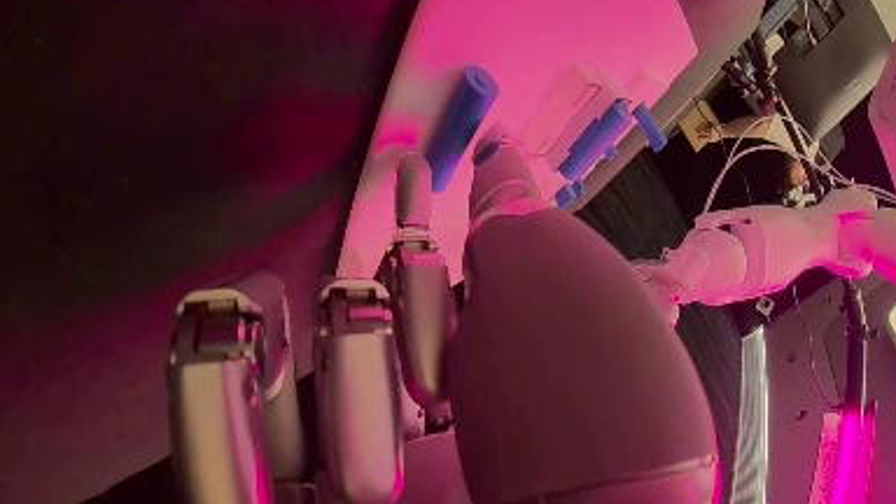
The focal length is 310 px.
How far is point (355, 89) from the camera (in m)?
0.093
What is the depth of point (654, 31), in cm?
18.0
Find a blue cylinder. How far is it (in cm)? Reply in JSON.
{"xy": [600, 131], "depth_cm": 19.3}
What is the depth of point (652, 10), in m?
0.156
